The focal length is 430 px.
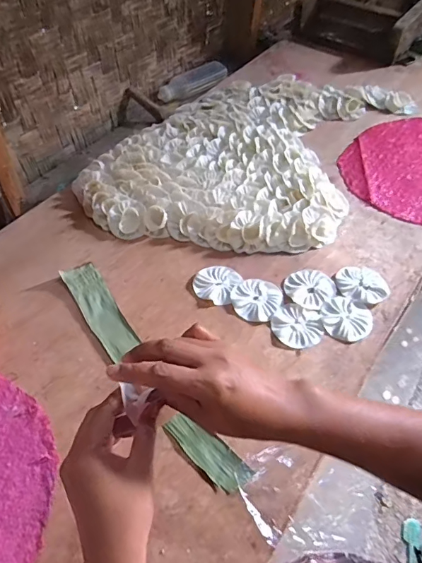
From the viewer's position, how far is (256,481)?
1.681 feet

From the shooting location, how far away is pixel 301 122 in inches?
37.84

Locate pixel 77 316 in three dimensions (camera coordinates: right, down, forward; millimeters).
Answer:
(-204, 53, 655)

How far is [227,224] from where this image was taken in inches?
29.21

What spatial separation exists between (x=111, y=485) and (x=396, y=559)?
1.287 metres

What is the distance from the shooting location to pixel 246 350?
639 mm

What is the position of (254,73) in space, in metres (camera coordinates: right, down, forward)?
(0.122, -0.580, 1.178)

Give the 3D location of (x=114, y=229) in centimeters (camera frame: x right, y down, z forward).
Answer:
(-17.4, -9.4, 76.5)

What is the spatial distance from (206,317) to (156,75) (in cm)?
79.2

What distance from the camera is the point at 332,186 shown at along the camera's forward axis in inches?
32.72

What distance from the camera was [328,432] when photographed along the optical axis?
365 millimetres

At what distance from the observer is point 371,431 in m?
0.367

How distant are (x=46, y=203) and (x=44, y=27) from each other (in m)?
0.347

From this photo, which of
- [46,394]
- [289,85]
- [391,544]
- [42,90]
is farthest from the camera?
[391,544]

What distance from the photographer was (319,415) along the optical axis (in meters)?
0.365

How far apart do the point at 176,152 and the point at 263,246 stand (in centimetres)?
28.3

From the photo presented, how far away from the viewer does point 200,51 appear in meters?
1.234

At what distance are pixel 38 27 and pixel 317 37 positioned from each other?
2.612 feet

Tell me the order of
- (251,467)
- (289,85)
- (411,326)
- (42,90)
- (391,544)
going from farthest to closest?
1. (411,326)
2. (391,544)
3. (289,85)
4. (42,90)
5. (251,467)

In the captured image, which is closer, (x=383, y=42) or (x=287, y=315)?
(x=287, y=315)

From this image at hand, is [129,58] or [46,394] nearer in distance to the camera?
[46,394]

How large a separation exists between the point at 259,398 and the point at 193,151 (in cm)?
63.3

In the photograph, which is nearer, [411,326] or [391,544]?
[391,544]
